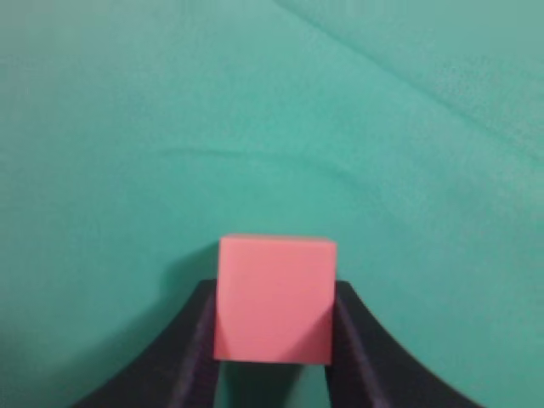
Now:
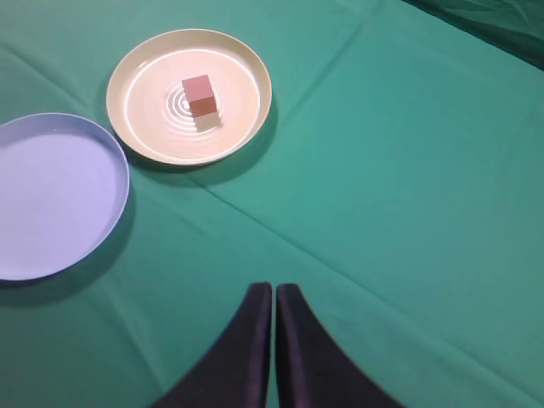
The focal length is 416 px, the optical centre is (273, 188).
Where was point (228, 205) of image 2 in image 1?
out of view
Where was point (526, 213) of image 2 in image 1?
out of view
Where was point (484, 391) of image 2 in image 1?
out of view
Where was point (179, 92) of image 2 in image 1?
out of view
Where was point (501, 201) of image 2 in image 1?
out of view
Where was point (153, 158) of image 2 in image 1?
out of view
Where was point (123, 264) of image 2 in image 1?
out of view
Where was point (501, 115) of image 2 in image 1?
out of view
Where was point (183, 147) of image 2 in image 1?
out of view
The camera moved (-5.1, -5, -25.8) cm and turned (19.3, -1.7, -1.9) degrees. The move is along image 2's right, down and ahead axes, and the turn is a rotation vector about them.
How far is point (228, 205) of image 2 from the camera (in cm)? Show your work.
Same point in image 1: out of view, so can't triangulate
Depth ~ 45.6 cm
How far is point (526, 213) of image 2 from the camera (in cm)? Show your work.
Same point in image 1: out of view, so can't triangulate
Depth ~ 44.7 cm
